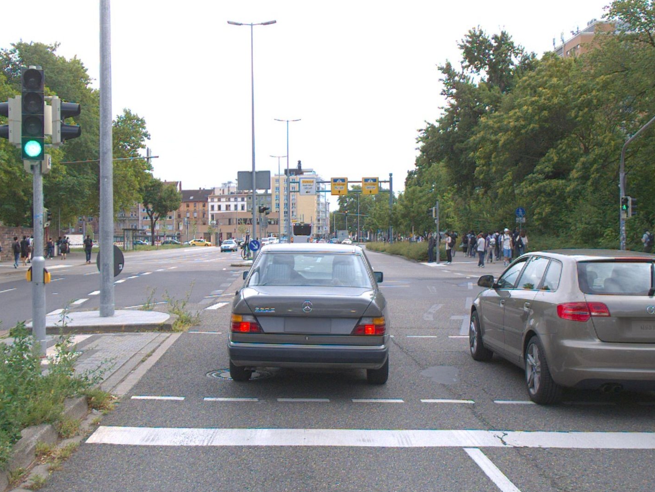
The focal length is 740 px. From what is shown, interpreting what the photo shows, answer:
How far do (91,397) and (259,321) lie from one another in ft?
5.28

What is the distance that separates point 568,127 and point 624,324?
141ft

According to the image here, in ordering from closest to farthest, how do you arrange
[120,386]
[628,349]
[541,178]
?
[628,349] → [120,386] → [541,178]

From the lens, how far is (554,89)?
4441 cm

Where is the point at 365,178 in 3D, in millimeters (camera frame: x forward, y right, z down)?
(77839, 3923, -6733)

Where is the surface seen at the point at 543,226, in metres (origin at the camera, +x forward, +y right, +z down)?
(46.61, 13.37, -1.18)

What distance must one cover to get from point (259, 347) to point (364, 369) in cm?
97

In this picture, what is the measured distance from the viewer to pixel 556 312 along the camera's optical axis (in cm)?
687

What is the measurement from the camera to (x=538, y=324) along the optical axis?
730cm

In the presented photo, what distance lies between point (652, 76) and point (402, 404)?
31.2 m

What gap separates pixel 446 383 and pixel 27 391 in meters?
4.37

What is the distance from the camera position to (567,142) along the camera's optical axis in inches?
1772

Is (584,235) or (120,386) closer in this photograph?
(120,386)

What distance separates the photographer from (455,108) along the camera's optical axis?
70.6 m

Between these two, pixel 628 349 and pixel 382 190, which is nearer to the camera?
pixel 628 349

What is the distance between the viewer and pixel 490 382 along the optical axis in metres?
8.25

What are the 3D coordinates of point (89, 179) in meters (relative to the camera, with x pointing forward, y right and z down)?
(58.69, -18.93, -5.05)

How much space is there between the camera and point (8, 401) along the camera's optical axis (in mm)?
5044

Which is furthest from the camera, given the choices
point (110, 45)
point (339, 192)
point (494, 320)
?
point (339, 192)

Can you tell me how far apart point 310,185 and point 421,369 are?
69.0 metres

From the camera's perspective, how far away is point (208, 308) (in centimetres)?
1598

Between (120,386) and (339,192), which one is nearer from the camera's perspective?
(120,386)

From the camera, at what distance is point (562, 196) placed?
43.5 meters
